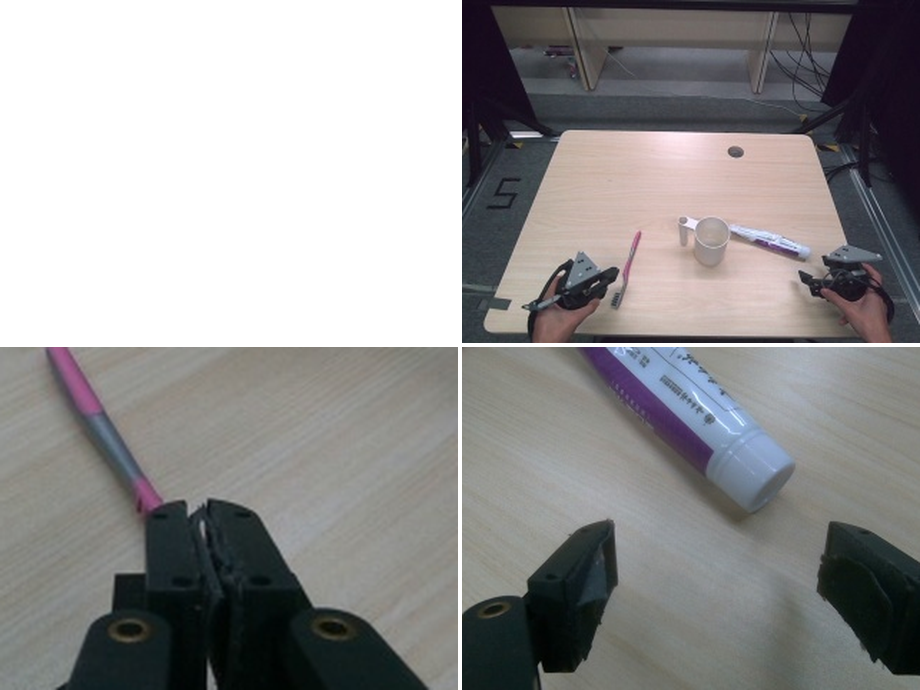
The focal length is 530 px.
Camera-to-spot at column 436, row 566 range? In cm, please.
16.8

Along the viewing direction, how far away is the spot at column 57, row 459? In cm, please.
17.5

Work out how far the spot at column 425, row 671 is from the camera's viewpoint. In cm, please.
15.0

